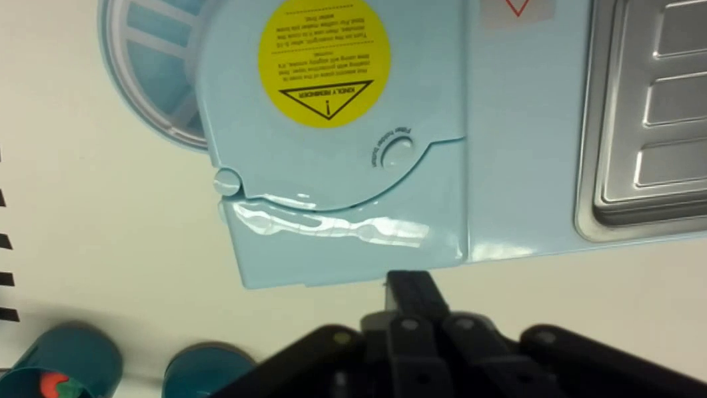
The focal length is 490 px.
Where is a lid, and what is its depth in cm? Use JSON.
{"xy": [332, 107], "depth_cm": 24.7}
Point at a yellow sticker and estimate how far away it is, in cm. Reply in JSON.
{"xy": [324, 55], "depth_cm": 23.6}
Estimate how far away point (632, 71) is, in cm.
24.8
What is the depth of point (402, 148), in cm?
25.6
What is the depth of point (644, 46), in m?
0.24
